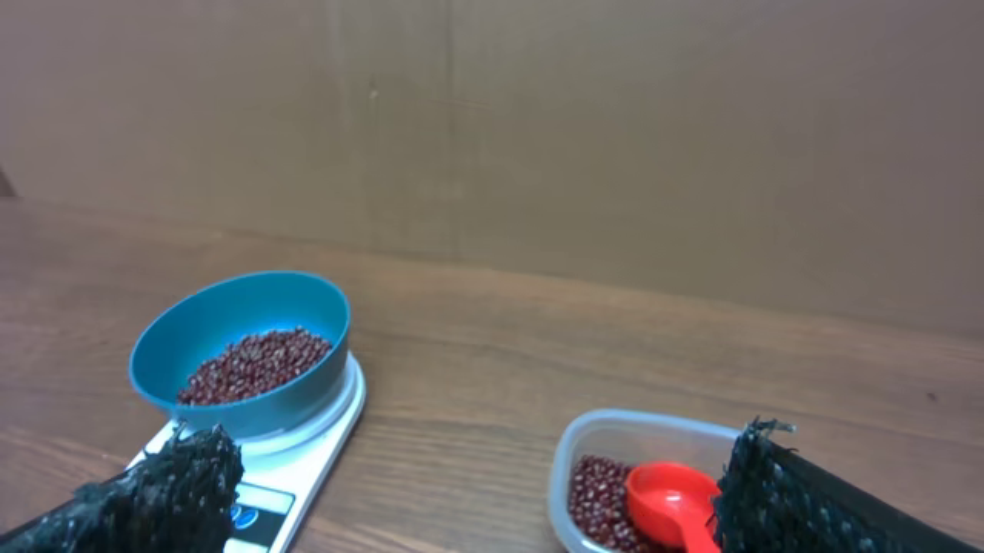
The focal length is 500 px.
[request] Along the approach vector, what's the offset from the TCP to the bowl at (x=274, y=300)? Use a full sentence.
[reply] The axial distance from the jaws to the bowl at (x=274, y=300) is 14.0 inches.
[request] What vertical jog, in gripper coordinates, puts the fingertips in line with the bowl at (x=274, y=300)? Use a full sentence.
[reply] For the arm to point straight at the bowl at (x=274, y=300), its up/down shift in the tool frame is 6.0 inches down.
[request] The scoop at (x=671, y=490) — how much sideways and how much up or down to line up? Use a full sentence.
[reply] Depth aside, aligning with the scoop at (x=671, y=490) needs a move of 5.3 inches right and 8.9 inches down.
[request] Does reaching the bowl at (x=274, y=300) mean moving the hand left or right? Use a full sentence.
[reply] Relative to my fingers, the bowl at (x=274, y=300) is on my left.
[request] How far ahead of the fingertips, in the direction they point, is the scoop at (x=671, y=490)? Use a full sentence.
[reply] The axial distance from the jaws to the scoop at (x=671, y=490) is 7.7 inches.
